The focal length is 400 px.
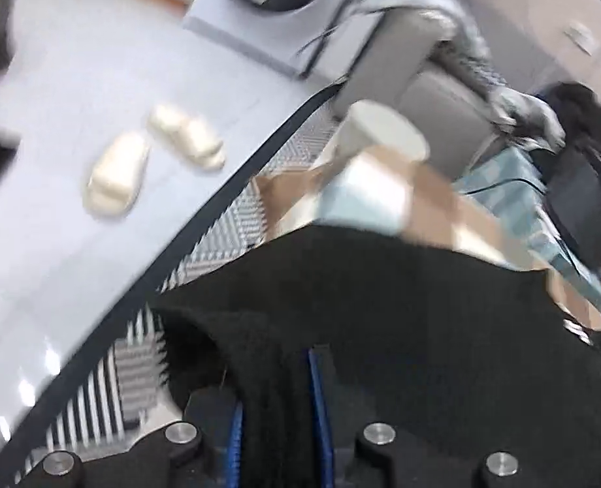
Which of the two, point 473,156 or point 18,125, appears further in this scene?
point 473,156

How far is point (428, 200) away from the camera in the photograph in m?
0.405

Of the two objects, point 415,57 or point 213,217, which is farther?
point 415,57

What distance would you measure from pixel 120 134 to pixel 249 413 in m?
1.193

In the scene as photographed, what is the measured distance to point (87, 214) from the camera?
847 millimetres

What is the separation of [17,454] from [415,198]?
0.690 m

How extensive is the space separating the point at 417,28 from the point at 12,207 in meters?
1.387

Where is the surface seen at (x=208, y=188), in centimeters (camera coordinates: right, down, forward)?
(-25.7, -15.7, 109.1)

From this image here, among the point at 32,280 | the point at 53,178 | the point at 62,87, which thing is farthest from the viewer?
the point at 62,87

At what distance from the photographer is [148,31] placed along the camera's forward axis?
5.433ft

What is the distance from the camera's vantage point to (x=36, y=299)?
0.656 m

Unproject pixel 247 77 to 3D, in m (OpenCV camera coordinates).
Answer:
(-0.234, -0.766, 1.714)

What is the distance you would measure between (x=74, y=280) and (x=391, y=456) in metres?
0.818

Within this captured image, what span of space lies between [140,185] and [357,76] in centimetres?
97.3

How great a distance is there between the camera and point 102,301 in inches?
28.68

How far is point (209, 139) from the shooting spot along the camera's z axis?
3.857ft

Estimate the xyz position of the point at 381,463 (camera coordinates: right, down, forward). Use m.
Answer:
(0.015, 0.040, 0.064)

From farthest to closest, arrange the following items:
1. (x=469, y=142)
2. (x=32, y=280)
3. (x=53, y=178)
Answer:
(x=469, y=142), (x=53, y=178), (x=32, y=280)

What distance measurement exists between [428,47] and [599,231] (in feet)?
2.907

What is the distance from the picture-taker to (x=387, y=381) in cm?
22.4

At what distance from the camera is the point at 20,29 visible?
125.1 cm

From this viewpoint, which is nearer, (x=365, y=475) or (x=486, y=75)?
(x=365, y=475)

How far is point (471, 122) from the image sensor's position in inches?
54.02
